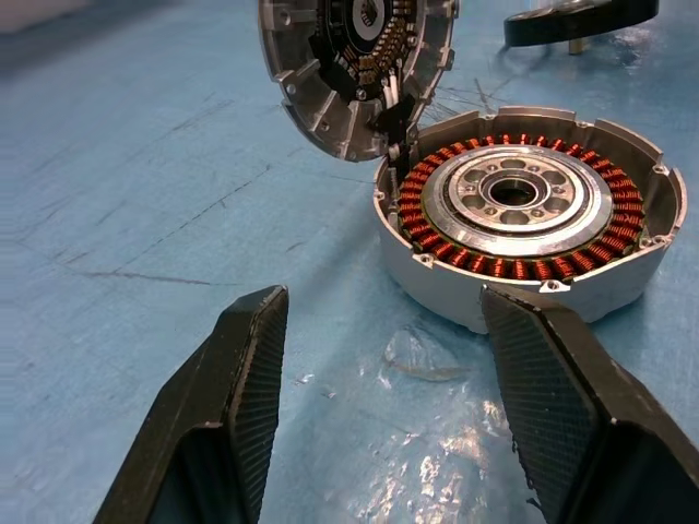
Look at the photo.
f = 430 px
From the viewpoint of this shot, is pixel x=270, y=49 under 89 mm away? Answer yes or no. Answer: no
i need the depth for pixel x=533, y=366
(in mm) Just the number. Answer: 79
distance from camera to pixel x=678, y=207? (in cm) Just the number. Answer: 12.3
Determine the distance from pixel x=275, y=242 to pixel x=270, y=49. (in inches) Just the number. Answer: 3.4
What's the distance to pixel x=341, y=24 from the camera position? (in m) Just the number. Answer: 0.133
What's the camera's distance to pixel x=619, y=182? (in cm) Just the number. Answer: 14.4
